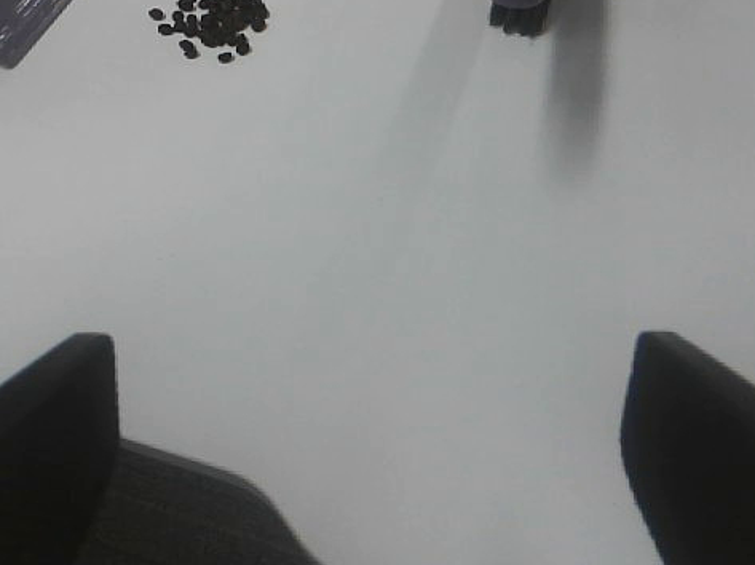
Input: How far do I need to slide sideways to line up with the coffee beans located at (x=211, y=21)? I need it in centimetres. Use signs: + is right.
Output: -9.5
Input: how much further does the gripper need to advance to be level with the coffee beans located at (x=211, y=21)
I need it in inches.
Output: 16.9
